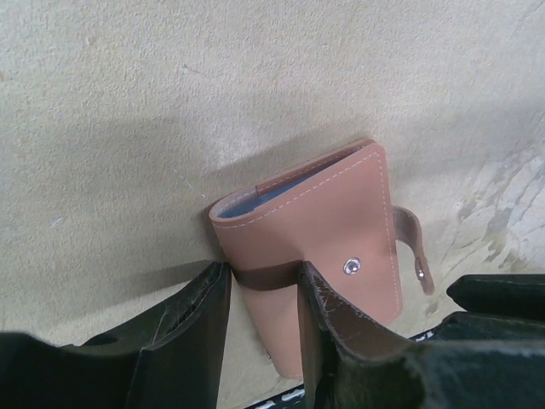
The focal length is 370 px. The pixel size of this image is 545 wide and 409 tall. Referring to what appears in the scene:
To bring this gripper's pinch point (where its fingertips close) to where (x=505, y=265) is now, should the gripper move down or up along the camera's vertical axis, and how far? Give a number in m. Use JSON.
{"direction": "down", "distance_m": 0.022}

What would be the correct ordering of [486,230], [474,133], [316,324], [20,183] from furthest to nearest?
[486,230] > [474,133] > [20,183] > [316,324]

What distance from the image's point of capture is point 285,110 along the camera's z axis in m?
0.137

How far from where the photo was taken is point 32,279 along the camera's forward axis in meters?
0.122

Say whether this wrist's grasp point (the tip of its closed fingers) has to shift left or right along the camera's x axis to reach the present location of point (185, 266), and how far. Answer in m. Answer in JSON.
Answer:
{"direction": "left", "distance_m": 0.031}

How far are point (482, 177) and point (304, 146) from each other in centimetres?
13.1

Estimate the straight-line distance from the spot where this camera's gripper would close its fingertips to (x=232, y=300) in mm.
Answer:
30

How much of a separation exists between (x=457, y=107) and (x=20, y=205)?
0.612 ft

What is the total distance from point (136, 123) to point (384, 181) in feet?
0.322

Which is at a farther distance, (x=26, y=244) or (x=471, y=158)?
(x=471, y=158)

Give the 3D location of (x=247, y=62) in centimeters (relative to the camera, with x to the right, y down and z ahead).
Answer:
(-0.8, -4.7, 12.3)

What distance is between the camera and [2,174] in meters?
0.105

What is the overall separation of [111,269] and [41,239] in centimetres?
2.6

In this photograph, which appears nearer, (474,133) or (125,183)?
(125,183)

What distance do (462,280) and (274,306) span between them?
7.4cm

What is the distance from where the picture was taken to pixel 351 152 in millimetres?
153

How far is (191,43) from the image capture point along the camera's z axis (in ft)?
0.369

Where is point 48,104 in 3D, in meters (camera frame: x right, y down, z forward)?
(-0.062, -0.028, 0.103)

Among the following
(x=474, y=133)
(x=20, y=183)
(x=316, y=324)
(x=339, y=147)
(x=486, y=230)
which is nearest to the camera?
(x=316, y=324)

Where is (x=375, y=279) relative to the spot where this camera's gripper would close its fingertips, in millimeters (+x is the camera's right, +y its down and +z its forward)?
(54, 10, 26)

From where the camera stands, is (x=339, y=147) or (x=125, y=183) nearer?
(x=125, y=183)

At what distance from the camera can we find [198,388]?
0.295 ft

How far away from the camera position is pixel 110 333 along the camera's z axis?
76mm

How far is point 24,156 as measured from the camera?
10.6 centimetres

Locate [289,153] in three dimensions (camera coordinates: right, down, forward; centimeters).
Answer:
(0.7, -2.0, 14.6)

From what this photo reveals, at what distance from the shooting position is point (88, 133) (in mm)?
111

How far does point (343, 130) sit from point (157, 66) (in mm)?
78
